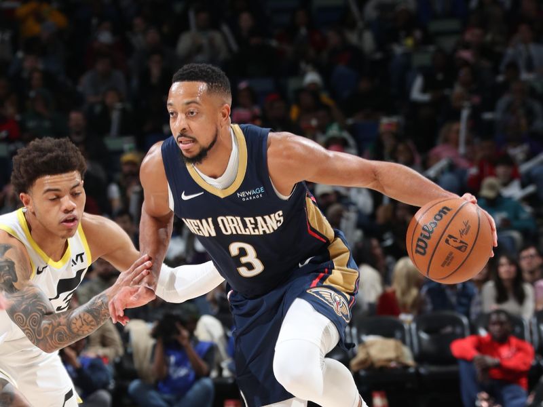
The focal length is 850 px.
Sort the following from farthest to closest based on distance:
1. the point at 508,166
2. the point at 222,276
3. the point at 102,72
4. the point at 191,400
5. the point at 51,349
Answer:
the point at 102,72, the point at 508,166, the point at 191,400, the point at 222,276, the point at 51,349

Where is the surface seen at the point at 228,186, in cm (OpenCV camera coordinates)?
(-21, -8, 421)

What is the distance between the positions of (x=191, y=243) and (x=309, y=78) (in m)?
3.69

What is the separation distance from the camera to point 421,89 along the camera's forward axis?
12.1 m

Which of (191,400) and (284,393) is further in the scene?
(191,400)

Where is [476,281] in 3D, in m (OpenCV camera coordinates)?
(2.08, 0.79, 8.60)

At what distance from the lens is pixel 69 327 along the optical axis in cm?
375

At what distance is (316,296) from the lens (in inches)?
165

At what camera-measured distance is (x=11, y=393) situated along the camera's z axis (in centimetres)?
366

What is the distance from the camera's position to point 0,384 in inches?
146

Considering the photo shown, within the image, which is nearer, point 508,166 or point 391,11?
point 508,166

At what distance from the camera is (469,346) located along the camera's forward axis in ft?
24.8

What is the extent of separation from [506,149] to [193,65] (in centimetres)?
720

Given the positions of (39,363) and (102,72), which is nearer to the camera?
(39,363)

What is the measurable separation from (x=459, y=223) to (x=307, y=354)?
962mm

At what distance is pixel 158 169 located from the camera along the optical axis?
440cm

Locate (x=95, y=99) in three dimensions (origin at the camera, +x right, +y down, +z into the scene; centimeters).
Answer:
(-240, -142, 1159)

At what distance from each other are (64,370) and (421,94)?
870cm

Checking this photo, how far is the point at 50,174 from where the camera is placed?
4.01 metres

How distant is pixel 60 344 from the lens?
3768mm

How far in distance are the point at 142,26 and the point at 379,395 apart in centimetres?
742

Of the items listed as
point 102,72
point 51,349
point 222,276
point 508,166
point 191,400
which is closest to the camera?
point 51,349

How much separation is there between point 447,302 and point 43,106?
5746 mm
